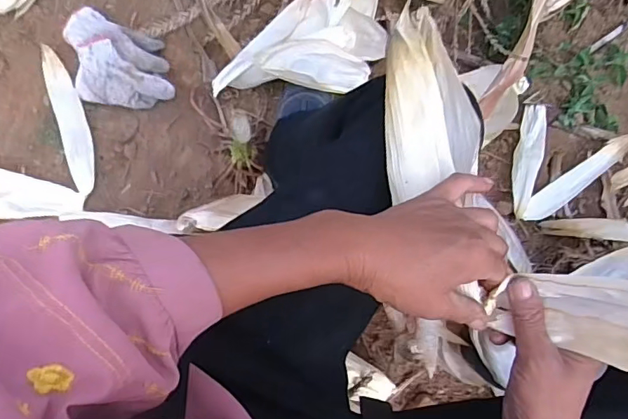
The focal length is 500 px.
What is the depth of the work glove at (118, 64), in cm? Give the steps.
Edges: (66, 42), (162, 42)
True size ≈ 14.9 cm
Apparent size = 162 - 66 = 96 px
Distance from the camera = focal length * true size / apparent size = 500 * 14.9 / 96 = 77.6 cm
